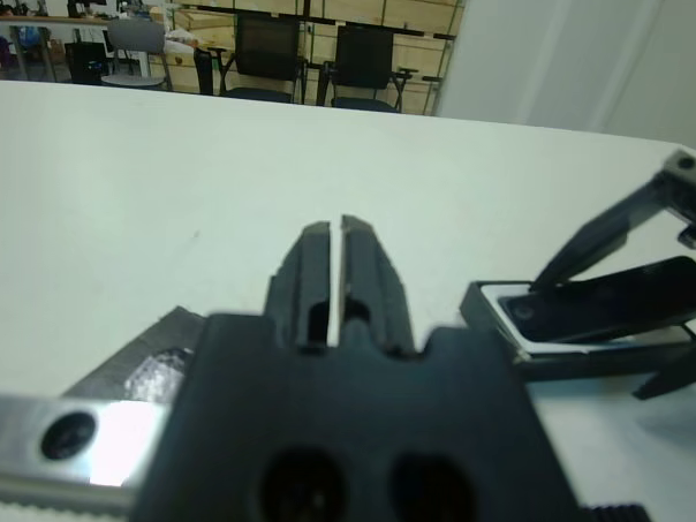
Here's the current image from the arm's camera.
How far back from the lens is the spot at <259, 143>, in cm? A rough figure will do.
40 cm
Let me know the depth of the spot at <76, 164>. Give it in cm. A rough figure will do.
30 cm
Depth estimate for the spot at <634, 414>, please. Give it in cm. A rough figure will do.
15 cm
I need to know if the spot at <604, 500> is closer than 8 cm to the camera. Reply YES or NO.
NO
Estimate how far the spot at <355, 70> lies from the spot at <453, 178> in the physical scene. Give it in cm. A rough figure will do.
222 cm
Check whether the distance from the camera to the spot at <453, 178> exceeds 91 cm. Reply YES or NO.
NO
